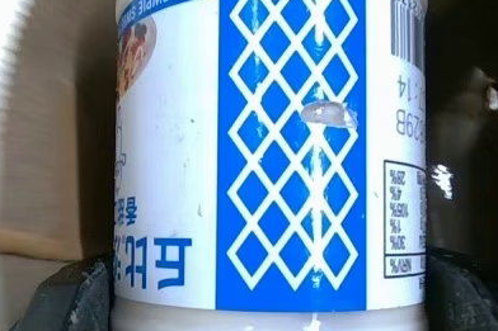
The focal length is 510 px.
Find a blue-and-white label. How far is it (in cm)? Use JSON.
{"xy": [255, 206], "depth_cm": 7.1}
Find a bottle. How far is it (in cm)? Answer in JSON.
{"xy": [269, 325], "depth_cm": 6.8}
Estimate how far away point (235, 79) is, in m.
0.073
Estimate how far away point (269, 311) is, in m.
0.069
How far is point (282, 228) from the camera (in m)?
0.070
